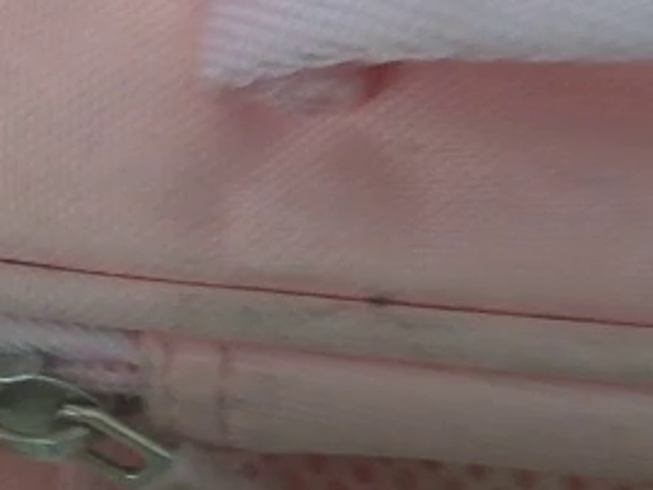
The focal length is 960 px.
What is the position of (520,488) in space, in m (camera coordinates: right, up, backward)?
(0.018, -0.023, -0.093)

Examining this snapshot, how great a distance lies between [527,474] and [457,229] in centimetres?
2.5

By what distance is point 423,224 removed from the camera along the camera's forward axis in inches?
3.40

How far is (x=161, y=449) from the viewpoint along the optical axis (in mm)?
89

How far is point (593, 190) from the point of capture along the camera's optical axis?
3.39 inches

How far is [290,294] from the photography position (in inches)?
3.38

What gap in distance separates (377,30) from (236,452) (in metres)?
0.042

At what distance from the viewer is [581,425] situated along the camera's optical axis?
0.282 ft

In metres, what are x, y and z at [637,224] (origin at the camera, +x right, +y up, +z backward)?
(0.025, 0.002, -0.085)

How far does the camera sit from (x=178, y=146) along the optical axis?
0.086m

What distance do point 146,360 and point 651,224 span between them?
0.148ft

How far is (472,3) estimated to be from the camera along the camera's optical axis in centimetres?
7.0

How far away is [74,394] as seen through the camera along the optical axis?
0.290 feet

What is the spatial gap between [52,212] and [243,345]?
0.022m

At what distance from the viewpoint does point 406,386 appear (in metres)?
0.086

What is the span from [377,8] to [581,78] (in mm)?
21

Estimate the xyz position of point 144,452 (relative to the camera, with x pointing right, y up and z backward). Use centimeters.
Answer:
(-1.7, -2.0, -8.9)
